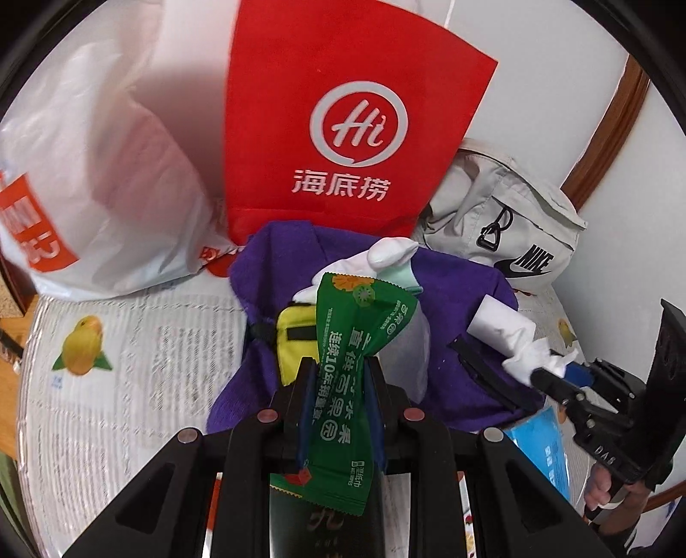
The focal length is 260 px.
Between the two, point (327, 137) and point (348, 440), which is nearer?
point (348, 440)

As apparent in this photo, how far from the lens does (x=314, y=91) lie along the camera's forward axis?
0.155 m

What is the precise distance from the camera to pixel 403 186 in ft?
0.831

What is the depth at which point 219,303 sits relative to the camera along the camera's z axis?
237mm

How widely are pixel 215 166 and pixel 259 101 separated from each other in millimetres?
161

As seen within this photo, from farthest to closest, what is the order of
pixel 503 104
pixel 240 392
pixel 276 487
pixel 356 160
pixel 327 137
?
pixel 503 104 > pixel 356 160 > pixel 327 137 > pixel 240 392 > pixel 276 487

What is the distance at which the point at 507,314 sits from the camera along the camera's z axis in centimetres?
26.7

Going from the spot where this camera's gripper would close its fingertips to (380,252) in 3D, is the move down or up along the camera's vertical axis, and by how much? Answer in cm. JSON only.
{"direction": "up", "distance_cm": 7.2}

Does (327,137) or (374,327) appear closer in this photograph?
(374,327)

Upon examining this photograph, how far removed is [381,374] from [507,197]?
0.969 ft

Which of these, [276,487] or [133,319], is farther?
[133,319]

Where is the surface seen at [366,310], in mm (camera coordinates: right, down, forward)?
(14, 6, 126)

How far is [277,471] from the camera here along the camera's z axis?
67 mm

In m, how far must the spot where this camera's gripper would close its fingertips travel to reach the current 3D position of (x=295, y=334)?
0.084

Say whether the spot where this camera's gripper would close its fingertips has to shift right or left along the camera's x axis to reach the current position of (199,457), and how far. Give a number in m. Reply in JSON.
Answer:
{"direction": "left", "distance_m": 0.040}

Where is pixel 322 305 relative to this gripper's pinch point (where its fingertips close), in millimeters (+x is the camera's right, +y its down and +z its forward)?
(-8, -31, 1)

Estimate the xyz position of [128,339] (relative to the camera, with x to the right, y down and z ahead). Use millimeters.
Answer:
(-195, 39, 186)

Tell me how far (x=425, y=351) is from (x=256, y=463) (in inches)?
7.79

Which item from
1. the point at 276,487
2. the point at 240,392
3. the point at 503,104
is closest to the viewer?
the point at 276,487

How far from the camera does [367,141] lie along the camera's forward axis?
20.1 cm

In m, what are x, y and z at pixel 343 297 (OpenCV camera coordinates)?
(0.003, 0.000, 0.130)

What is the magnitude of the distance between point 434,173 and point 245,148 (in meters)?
0.191

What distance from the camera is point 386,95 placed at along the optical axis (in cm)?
16.4

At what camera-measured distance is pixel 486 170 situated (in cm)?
24.6

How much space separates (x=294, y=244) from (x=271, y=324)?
96mm

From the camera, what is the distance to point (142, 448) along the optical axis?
14.2cm

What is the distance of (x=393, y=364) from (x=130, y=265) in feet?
0.758
